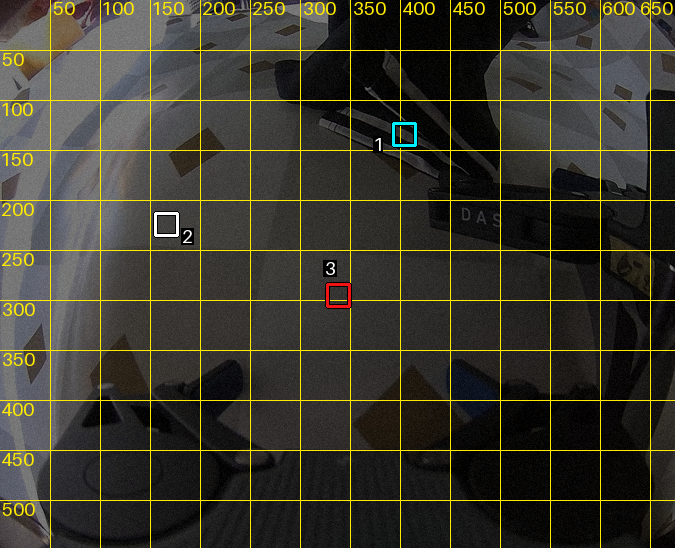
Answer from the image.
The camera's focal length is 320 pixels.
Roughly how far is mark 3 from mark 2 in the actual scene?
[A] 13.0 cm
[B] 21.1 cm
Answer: [A]
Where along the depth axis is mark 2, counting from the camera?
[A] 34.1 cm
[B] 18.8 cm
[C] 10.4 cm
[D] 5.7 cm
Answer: [B]
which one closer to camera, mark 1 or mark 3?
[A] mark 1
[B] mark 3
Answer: [B]
